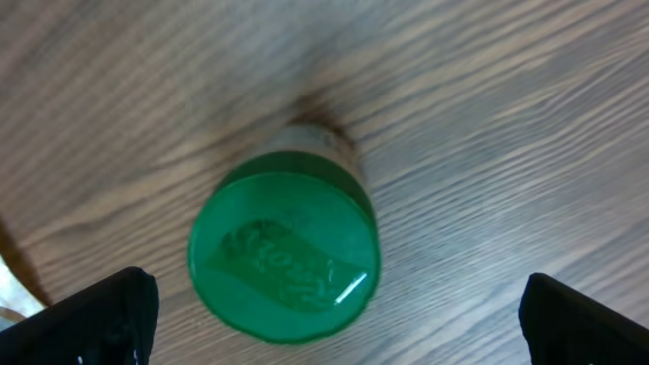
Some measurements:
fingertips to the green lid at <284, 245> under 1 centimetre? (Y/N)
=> N
